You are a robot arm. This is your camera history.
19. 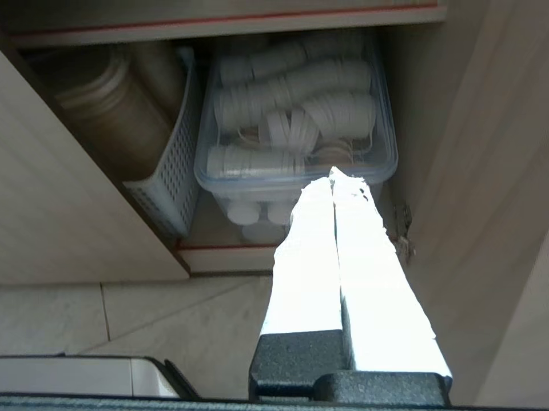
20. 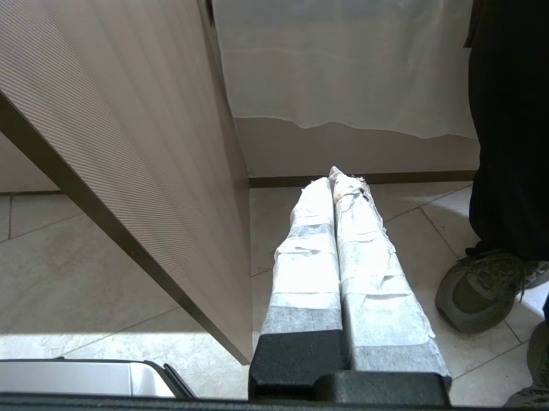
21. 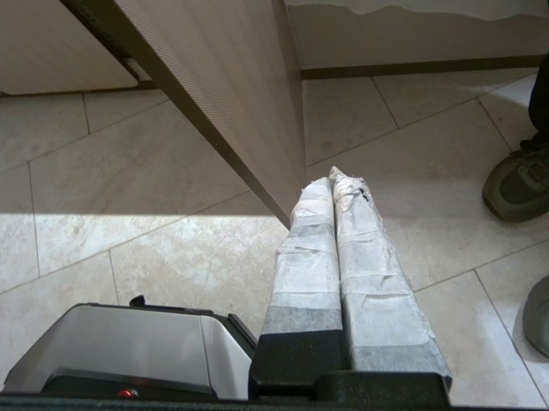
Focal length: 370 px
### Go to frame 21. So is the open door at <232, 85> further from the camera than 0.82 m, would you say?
no

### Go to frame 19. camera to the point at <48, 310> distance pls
roughly 0.810 m

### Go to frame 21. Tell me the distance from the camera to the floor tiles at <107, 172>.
roughly 0.985 m

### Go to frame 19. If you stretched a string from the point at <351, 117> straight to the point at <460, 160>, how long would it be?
roughly 0.298 m

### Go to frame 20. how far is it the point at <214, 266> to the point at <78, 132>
roughly 0.299 m

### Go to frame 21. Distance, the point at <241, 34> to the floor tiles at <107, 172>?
roughly 0.706 m

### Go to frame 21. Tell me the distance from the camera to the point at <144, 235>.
roughly 0.899 m

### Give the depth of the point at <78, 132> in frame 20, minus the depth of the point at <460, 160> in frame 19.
-0.135 m

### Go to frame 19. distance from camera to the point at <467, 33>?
roughly 0.310 m

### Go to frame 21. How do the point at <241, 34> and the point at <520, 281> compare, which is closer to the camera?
the point at <241, 34>

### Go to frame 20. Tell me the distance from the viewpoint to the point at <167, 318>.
roughly 0.768 m

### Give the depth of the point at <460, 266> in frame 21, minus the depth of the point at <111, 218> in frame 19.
0.149 m

